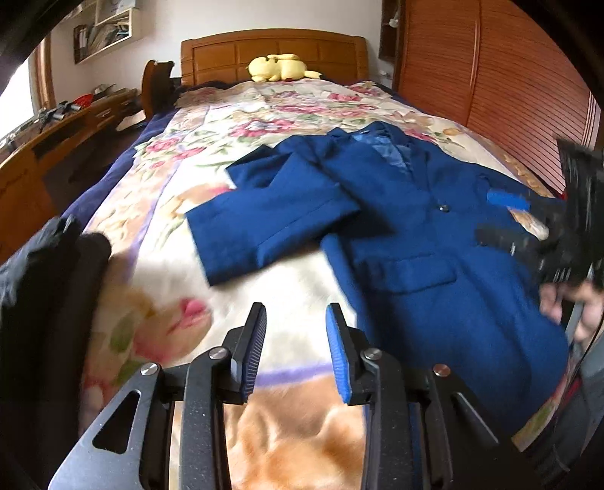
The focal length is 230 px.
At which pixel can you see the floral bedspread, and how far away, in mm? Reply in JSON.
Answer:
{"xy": [227, 124], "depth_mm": 632}

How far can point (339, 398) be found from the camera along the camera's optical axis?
0.474 ft

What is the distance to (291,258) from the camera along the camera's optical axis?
0.248m

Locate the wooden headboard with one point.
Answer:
(272,49)

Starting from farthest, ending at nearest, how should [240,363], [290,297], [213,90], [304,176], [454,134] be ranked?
[213,90] > [454,134] > [304,176] > [290,297] > [240,363]

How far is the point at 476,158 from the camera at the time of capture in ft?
1.756

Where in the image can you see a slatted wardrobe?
[510, 94]

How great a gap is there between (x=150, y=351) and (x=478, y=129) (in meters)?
1.372

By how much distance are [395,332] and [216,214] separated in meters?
0.233

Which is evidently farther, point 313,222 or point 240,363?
point 313,222

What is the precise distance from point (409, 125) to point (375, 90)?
0.829 metres

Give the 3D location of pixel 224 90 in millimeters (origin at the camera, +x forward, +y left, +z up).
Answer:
(1077, 426, 959)

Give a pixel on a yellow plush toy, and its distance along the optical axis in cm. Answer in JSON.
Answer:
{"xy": [279, 68], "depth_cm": 110.0}

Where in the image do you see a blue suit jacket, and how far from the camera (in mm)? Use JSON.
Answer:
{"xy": [427, 241], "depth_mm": 258}

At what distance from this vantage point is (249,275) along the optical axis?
23.2 cm

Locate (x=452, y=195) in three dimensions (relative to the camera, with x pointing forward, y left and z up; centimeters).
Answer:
(32.5, -26.6, 9.9)

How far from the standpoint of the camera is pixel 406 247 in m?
0.250

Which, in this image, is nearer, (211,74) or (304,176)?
(304,176)

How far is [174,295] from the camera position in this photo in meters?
0.211

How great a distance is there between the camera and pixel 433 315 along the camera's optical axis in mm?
186

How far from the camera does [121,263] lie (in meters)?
0.238

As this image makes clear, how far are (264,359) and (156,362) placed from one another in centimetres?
9.5
